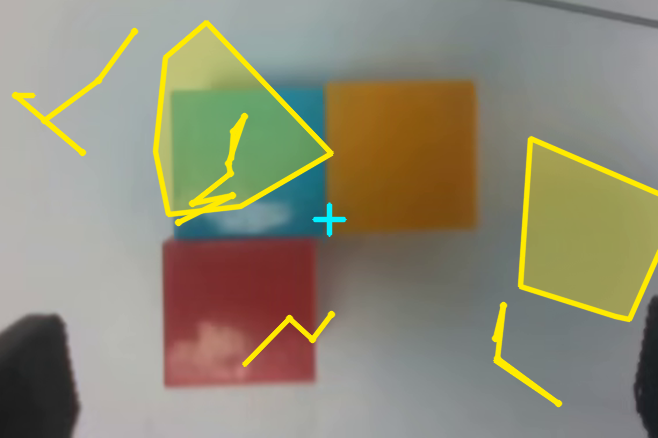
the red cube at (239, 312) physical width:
3.9 centimetres
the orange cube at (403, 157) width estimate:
3.9 centimetres
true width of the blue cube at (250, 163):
3.9 centimetres
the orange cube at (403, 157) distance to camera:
18.3 centimetres
